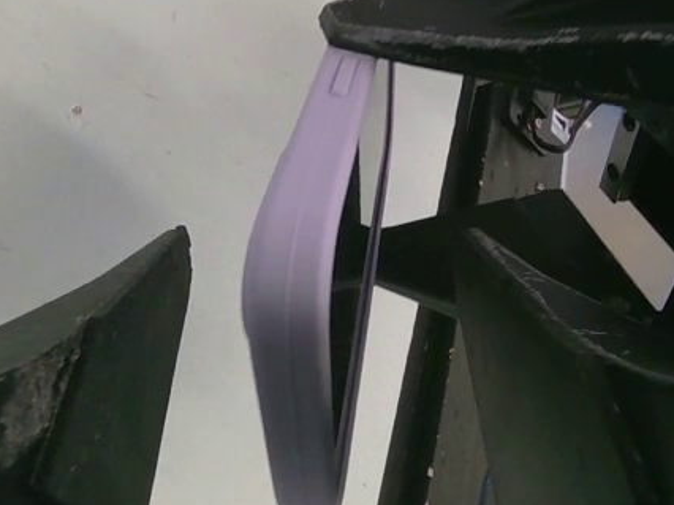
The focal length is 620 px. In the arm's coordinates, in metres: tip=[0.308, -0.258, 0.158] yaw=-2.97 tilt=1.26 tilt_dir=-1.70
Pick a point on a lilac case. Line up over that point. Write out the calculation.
Lilac case: pixel (299, 314)
Going straight down, the gripper lands at: (81, 287)
Error right in the picture ≈ -0.040 m (measured parallel to the ground, though from here the point appears right of the landing spot)
Error up in the picture ≈ -0.018 m
Picture right, in the arm's axes = (cos(yaw), sin(yaw)) = (cos(-2.97), sin(-2.97)) = (-0.985, -0.171)
Picture up, in the arm's axes = (-sin(yaw), cos(yaw)) = (0.171, -0.985)
Move = error right × picture right + error up × picture up = -0.040 × (-0.985, -0.171) + (-0.018) × (0.171, -0.985) = (0.036, 0.025) m
Goal = tip + move = (0.308, -0.258) + (0.036, 0.025) = (0.344, -0.233) m
Length of the move = √(0.036² + 0.025²) = 0.044 m
Lined up before moving (within 0.02 m)? 0.044 ≥ 0.02, so no
